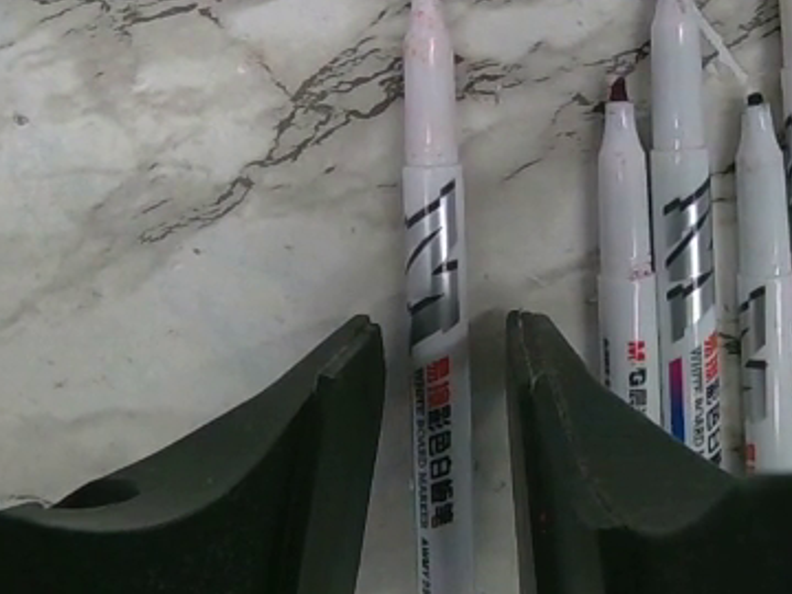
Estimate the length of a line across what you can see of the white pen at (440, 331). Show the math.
True size ≈ 1.0 cm
Opposite edges: (407, 333), (467, 331)
Size in the image = √((467 - 407)² + (333 - 331)²) = 60 px
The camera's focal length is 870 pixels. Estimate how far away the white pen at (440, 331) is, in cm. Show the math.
Depth = focal length · true size / size in the image = 870 · 1.0 / 60 = 14.5 cm
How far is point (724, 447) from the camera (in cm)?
16.1
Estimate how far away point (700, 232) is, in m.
0.145
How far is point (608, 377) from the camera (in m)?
0.150
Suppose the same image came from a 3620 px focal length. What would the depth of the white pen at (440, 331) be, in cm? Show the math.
Depth = focal length · true size / size in the image = 3620 · 1.0 / 60 = 60.3 cm
